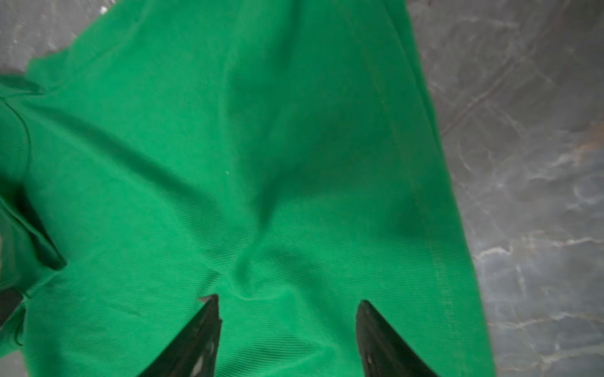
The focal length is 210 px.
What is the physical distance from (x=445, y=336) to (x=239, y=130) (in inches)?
6.64

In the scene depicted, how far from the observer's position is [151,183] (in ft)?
0.521

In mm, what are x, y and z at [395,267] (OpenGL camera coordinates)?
(63, -44, -126)

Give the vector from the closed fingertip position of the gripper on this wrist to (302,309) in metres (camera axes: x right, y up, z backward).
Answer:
(0.009, -0.025, -0.046)

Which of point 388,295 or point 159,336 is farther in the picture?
point 159,336

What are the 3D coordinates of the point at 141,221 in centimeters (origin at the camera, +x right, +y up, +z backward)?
(-12.3, -2.6, -17.4)

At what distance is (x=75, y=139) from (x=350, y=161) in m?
0.222

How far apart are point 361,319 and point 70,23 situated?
275mm

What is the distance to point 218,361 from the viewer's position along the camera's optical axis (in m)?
0.171

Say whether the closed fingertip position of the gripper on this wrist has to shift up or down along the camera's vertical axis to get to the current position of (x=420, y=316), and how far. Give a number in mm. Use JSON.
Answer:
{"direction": "down", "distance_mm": 22}

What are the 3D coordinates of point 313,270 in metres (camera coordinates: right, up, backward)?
(0.015, -0.051, -0.138)

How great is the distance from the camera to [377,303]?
132mm

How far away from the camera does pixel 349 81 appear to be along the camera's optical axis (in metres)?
0.114

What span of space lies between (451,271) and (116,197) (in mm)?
245

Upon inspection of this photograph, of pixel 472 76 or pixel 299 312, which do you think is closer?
pixel 472 76

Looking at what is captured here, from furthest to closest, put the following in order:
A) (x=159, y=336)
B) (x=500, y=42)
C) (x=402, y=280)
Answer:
(x=159, y=336), (x=402, y=280), (x=500, y=42)

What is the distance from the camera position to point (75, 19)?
0.163m

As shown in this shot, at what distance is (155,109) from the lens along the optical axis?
151 millimetres

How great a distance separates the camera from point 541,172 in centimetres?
9.9

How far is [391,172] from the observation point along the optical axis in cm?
11.7

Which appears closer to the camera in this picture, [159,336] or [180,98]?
[180,98]

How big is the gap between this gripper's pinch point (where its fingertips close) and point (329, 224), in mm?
54

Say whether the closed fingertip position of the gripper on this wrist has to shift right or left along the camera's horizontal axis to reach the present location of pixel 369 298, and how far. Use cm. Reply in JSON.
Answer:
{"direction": "right", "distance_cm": 5.1}

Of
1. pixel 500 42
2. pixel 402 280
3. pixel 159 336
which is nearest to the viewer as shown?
pixel 500 42

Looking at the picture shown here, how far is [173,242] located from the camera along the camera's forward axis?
0.168 meters

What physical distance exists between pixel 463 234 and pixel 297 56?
12.8 centimetres

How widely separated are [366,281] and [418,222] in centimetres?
4.6
